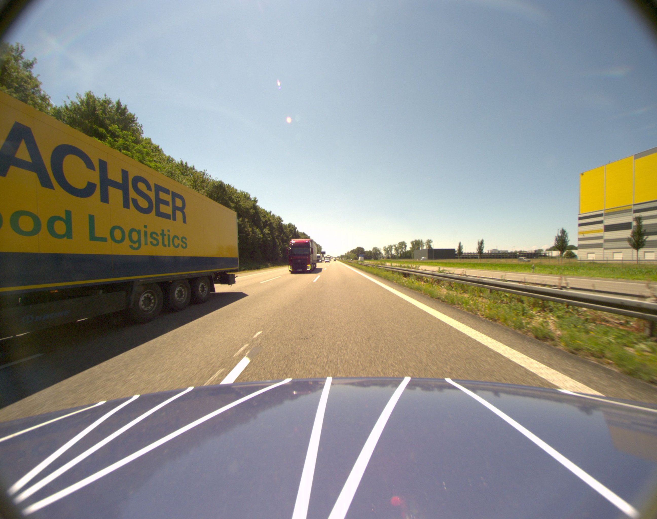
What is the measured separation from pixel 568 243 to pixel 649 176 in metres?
24.5

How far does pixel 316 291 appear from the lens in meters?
11.6

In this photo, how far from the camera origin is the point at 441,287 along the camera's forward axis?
36.9ft

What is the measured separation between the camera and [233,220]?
11167mm

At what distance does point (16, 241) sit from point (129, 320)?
4.19 meters

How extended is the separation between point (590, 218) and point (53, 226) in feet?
352

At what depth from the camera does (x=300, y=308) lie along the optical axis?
306 inches

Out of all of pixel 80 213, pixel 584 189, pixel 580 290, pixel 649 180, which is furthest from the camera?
pixel 584 189

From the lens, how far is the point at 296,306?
8147 mm

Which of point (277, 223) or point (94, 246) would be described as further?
point (277, 223)

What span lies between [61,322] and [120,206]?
2.54 m

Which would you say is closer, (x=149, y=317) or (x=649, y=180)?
(x=149, y=317)

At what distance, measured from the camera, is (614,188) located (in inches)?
2523

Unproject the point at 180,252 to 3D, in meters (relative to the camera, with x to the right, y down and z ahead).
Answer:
(-4.62, -0.31, 7.14)

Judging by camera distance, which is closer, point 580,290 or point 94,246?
point 94,246

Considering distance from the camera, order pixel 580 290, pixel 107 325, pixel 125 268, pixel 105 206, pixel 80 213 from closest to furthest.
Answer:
1. pixel 80 213
2. pixel 105 206
3. pixel 125 268
4. pixel 107 325
5. pixel 580 290

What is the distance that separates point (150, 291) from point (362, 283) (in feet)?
35.7

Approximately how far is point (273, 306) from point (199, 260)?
10.1ft

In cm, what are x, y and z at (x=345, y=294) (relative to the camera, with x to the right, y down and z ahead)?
(71, 147, 1041)

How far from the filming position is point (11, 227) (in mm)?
3357

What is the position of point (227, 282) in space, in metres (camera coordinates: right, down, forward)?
(-4.79, 0.97, 10.81)

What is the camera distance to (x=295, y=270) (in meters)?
25.5

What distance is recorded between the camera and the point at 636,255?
195ft
